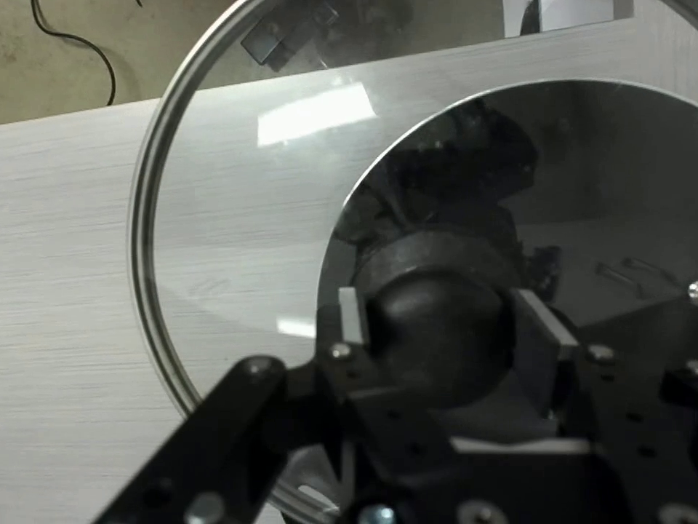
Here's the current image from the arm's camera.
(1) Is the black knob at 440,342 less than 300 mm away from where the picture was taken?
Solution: yes
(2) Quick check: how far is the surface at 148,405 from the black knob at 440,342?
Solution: I'd say 377 mm.
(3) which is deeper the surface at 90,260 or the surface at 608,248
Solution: The surface at 90,260.
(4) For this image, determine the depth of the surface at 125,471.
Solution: Looks like 477 mm.
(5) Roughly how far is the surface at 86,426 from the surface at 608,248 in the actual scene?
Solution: Around 460 mm, point to point.
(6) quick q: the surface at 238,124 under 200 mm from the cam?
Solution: no
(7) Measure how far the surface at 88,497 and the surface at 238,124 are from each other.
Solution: Best guess: 373 mm.
